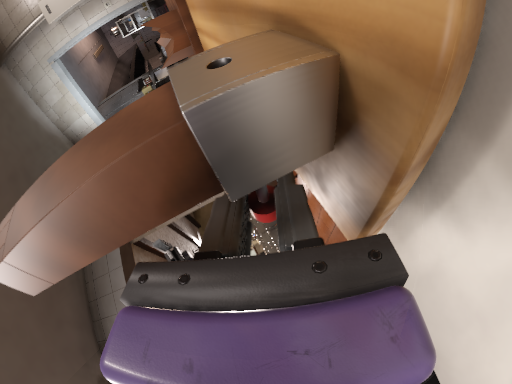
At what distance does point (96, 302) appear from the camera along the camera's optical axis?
141.1 cm

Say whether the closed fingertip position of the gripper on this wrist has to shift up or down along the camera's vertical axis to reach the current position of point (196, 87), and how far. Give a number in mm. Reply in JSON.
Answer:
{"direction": "up", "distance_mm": 28}

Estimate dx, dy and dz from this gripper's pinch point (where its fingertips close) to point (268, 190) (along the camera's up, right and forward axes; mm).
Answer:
(-3, 4, -4)

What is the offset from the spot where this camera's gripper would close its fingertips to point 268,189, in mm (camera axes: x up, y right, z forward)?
(-3, 4, -3)

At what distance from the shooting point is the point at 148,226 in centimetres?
8.6

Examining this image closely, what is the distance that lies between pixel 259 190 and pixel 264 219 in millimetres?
26

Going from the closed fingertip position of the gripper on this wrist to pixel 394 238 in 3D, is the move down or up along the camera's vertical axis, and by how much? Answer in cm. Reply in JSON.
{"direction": "down", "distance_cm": 3.7}

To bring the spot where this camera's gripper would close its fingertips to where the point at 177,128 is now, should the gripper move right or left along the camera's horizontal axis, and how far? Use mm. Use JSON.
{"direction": "left", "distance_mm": 29}

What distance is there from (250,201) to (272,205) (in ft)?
0.053

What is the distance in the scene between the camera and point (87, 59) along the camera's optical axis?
3.200 meters

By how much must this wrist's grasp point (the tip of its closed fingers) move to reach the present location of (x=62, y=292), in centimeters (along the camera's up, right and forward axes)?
(-88.3, -169.7, 101.4)

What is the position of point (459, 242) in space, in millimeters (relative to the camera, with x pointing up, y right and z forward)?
(-24, 98, 67)

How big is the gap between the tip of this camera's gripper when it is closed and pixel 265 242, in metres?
3.582

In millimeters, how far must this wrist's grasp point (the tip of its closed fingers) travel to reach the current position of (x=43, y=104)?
3193

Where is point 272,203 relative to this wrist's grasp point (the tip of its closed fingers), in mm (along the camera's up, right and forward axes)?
(-12, 6, -10)

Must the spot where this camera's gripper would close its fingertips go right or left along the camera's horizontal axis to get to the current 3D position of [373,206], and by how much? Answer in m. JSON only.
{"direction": "right", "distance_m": 0.048}

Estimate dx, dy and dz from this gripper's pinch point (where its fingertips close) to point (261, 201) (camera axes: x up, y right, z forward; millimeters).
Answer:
(-11, -1, -10)

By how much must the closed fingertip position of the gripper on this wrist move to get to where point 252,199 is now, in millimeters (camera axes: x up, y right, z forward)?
(-10, -7, -5)

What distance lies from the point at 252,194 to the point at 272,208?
0.72 inches

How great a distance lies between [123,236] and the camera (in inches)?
3.25
